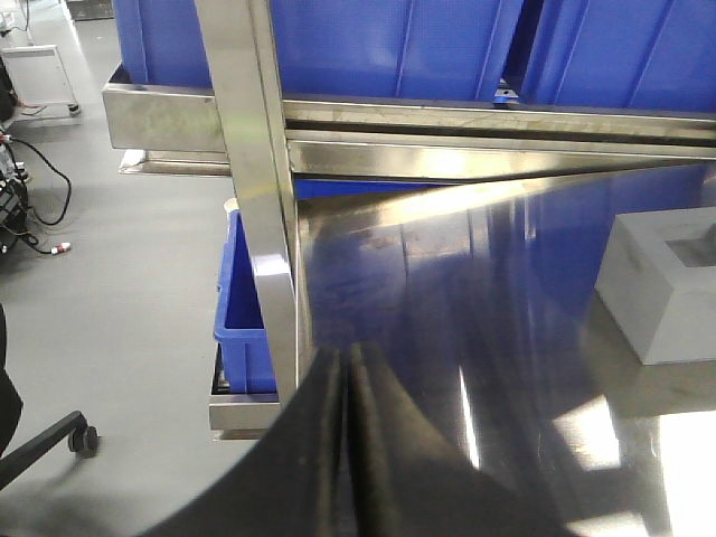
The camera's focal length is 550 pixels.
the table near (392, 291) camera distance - 50.5 centimetres.
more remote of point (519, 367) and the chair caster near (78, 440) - The chair caster near (78, 440).
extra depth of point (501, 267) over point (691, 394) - 12.1 centimetres.
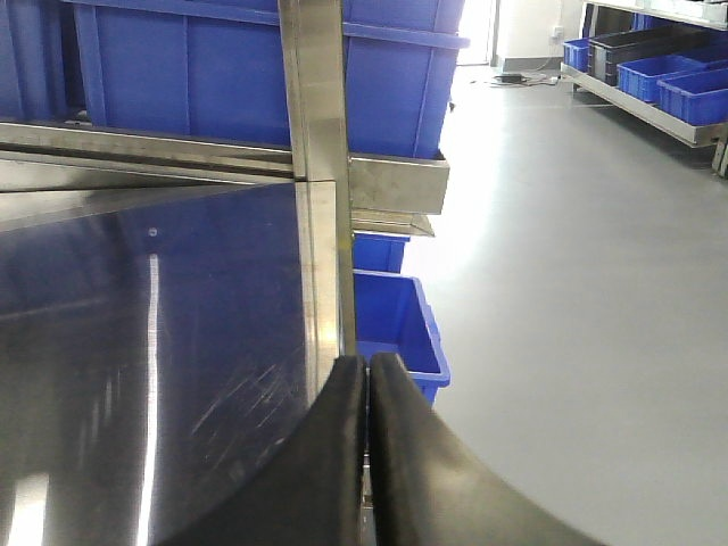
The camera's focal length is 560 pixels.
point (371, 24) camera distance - 65.5 centimetres.
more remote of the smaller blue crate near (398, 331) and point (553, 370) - Point (553, 370).
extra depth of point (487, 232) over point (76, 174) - 164.3 centimetres.
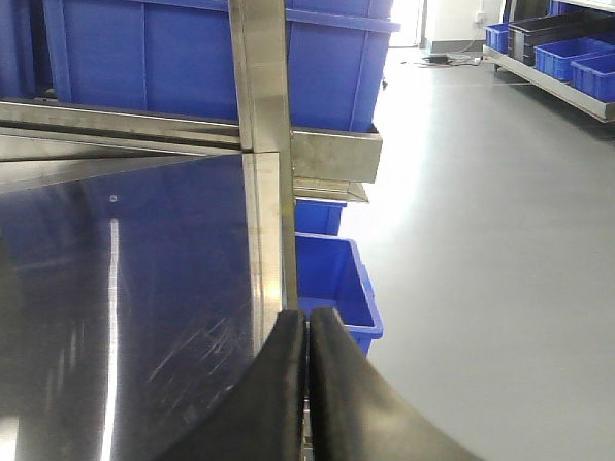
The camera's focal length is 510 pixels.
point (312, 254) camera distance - 129.2 centimetres.
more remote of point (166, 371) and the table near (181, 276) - The table near (181, 276).
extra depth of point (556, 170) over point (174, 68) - 185.0 centimetres.
